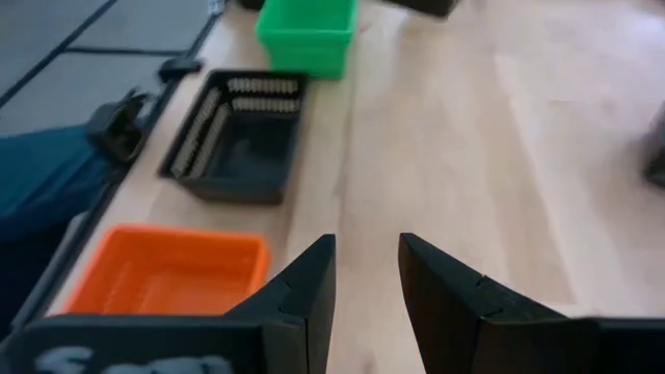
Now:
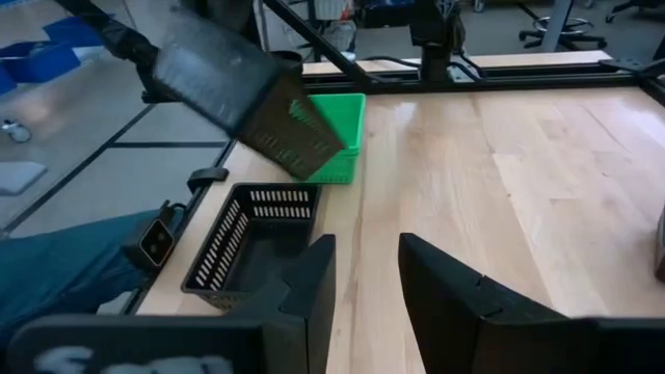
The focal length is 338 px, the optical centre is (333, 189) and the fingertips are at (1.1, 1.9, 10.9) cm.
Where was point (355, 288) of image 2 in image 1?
[345, 182]
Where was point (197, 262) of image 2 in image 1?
[174, 149]
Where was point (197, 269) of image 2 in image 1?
[175, 156]
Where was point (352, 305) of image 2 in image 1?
[341, 199]
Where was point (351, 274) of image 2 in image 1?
[341, 172]
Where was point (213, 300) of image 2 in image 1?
[195, 191]
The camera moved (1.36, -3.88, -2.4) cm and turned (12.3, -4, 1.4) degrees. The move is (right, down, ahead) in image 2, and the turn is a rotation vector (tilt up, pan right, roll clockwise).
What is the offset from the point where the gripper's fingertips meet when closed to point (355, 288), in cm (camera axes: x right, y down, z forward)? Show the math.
Same point in image 1: (345, 182)
Lens distortion: small
With the camera's turn undone = (345, 182) rotated by (-12.3, 4, -1.4) degrees = (370, 255)
Parallax in y = 255 - 288 = -33 px
Pixels from centre = 255 - 189 = 66 px
Depth = (focal length × move down - pixels from centre × move ahead) / parallax = (338 × (-3.88) - 66 × (-2.4)) / (-33) = (-1311.44 - (-158.4)) / (-33) = -1153.04 / (-33) = 34.9 cm
Right of the camera = (x - centre x) × depth / focal length = (355 - 333) × 34.9 / 338 = 2.3 cm
Down from the camera = (y - centre y) × depth / focal length = (288 - 189) × 34.9 / 338 = 10.2 cm
Offset = (right, down, depth) - fingertips = (2.3, 10.2, 34.9) - (1.1, 1.9, 10.9) = (1.2, 8.3, 24.0) cm
Would the fingertips close on that exact spot? no
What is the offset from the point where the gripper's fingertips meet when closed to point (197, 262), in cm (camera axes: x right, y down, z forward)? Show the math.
Same point in image 1: (174, 149)
Lens distortion: small
With the camera's turn undone = (174, 149) rotated by (-12.3, 4, -1.4) degrees = (202, 225)
Parallax in y = 225 - 262 = -37 px
Pixels from centre = 225 - 189 = 36 px
Depth = (focal length × move down - pixels from centre × move ahead) / parallax = (338 × (-3.88) - 36 × (-2.4)) / (-37) = (-1311.44 - (-86.4)) / (-37) = -1225.04 / (-37) = 33.1 cm
Right of the camera = (x - centre x) × depth / focal length = (197 - 333) × 33.1 / 338 = -13.3 cm
Down from the camera = (y - centre y) × depth / focal length = (262 - 189) × 33.1 / 338 = 7.1 cm
Offset = (right, down, depth) - fingertips = (-13.3, 7.1, 33.1) - (1.1, 1.9, 10.9) = (-14.4, 5.2, 22.2) cm
Would the fingertips close on that exact spot? no
